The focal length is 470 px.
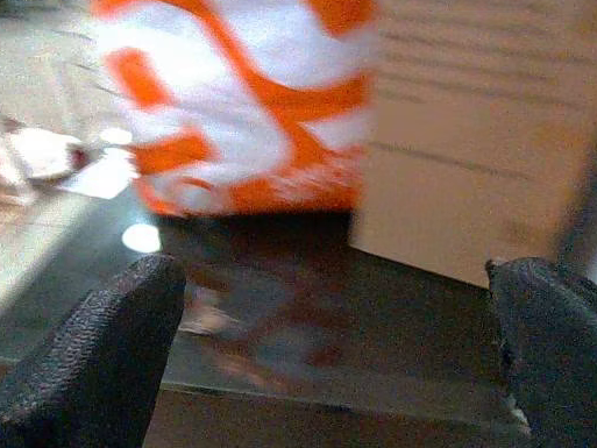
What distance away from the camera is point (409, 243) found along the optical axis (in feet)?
1.472

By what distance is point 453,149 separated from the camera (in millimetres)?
375

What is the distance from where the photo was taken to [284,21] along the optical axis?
387 millimetres

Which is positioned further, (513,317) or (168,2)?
(168,2)

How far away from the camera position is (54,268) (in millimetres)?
482

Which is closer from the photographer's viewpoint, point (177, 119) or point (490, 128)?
point (490, 128)

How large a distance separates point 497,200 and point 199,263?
0.283 meters

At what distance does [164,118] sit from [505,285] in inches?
16.42

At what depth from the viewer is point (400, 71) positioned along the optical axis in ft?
1.181

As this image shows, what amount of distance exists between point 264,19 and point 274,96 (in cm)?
6.5

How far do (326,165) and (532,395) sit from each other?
15.40 inches

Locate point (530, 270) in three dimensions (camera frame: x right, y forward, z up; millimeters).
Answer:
(44, 89, -9)

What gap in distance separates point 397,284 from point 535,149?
0.168 meters

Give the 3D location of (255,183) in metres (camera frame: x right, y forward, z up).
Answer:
(-0.044, 0.481, 0.041)

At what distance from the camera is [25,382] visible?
2.40 inches

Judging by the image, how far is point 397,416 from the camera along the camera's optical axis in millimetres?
342

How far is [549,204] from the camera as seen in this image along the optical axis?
366mm

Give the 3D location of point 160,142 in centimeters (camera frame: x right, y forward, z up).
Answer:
(-13.9, 47.4, 8.2)

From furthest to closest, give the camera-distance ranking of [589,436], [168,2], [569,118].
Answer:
1. [168,2]
2. [569,118]
3. [589,436]

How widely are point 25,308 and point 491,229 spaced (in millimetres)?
424

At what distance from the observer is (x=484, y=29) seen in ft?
1.039

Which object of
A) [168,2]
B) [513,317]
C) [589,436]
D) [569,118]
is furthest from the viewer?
[168,2]

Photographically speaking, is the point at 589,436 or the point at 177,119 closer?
the point at 589,436
